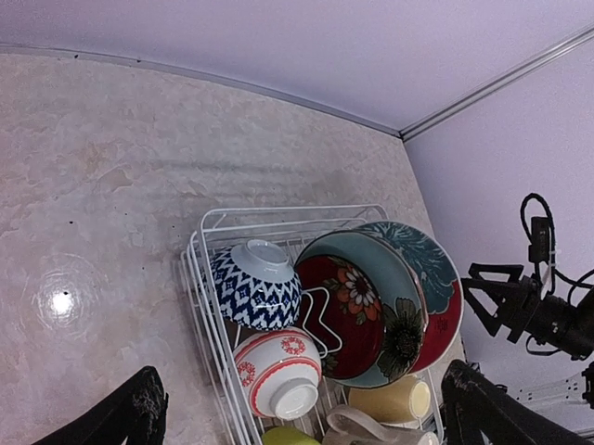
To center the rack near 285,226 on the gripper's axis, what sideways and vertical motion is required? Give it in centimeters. 1.8 to the left; 14.0 down
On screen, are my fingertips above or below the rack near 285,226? below
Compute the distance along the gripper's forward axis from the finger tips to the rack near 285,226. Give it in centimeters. 39.0
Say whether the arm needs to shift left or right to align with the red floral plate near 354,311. right
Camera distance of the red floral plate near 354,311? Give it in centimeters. 36.6
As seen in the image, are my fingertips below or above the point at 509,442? above
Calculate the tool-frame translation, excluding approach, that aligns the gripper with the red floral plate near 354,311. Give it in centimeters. 6.5 to the right; 16.5 down
